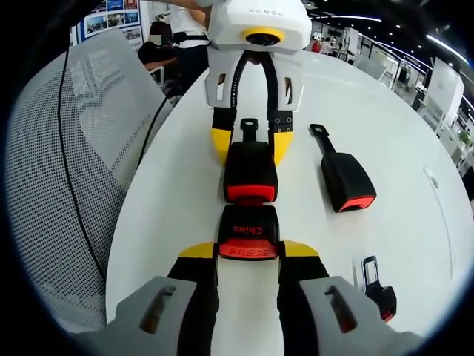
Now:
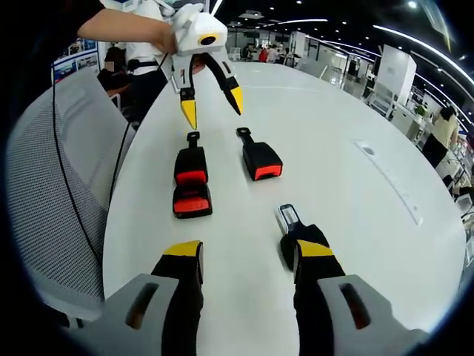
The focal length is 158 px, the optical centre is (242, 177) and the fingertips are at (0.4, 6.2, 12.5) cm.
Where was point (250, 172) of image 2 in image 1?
[333, 197]
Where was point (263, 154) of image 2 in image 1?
[352, 175]
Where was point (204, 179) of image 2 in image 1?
[270, 197]
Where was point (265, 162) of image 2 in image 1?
[357, 189]
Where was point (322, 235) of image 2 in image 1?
[395, 302]
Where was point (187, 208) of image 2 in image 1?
[245, 253]
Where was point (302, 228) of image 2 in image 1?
[378, 291]
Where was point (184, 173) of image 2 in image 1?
[241, 185]
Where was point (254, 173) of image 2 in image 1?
[341, 203]
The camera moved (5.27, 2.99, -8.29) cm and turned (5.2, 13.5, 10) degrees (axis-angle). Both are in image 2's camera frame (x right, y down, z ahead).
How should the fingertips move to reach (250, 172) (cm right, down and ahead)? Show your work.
In image 1: (333, 197)
Lens distortion: too large to triangulate
Depth by eye ≈ 24.4 cm
Right of the camera = (x − centre x) × depth ÷ focal length = (250 − 242) × 24.4 ÷ 158 = 1.2 cm
Down from the camera = (y − centre y) × depth ÷ focal length = (172 − 177) × 24.4 ÷ 158 = -0.8 cm
From the fingertips = (right, down, depth) − fingertips = (1.2, -0.8, 24.4) − (0.4, 6.2, 12.5) = (0.8, -7.0, 11.9) cm
Between the fingers? no
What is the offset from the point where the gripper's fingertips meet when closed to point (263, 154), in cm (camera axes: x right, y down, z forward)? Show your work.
In image 1: (352, 175)
Lens distortion: too large to triangulate
Depth by eye ≈ 24.8 cm
Right of the camera = (x − centre x) × depth ÷ focal length = (263 − 242) × 24.8 ÷ 158 = 3.3 cm
Down from the camera = (y − centre y) × depth ÷ focal length = (154 − 177) × 24.8 ÷ 158 = -3.6 cm
From the fingertips = (right, down, depth) − fingertips = (3.3, -3.6, 24.8) − (0.4, 6.2, 12.5) = (2.9, -9.8, 12.3) cm
Between the fingers? no
